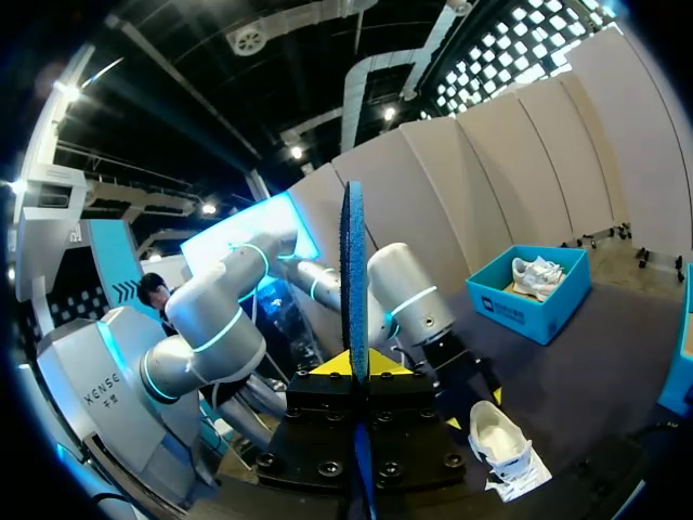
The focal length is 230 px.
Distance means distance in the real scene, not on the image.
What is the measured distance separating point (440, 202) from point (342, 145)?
4615mm

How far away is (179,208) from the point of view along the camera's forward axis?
4247mm

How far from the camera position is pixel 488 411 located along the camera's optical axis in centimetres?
30.9

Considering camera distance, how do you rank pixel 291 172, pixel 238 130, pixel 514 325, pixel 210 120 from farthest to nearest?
pixel 291 172 > pixel 238 130 > pixel 210 120 > pixel 514 325

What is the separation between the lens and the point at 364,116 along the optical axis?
503.0 cm

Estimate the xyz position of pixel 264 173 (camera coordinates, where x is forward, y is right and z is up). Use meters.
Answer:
(5.219, -2.540, 2.411)

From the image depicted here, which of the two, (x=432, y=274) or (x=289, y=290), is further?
(x=289, y=290)

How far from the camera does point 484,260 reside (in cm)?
198.9

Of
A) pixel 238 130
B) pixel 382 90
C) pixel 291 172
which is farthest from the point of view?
pixel 291 172

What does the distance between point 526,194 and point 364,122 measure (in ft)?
15.721

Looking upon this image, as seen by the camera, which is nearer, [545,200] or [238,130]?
[545,200]

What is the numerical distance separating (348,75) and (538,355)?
16.695 ft

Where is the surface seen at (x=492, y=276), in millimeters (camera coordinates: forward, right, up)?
(794, 510, -41)

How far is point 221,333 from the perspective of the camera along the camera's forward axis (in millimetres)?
297

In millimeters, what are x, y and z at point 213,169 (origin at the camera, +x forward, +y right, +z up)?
(4260, -3552, 2319)

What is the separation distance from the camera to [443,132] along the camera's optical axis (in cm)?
182.0

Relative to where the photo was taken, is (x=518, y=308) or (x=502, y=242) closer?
(x=518, y=308)

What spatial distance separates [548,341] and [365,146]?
6.217 ft

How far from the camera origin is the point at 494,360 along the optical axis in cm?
52.9

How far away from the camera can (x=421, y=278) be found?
0.389 meters

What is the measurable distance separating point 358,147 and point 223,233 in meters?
1.344

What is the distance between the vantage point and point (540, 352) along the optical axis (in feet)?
1.435

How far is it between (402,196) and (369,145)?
535 mm
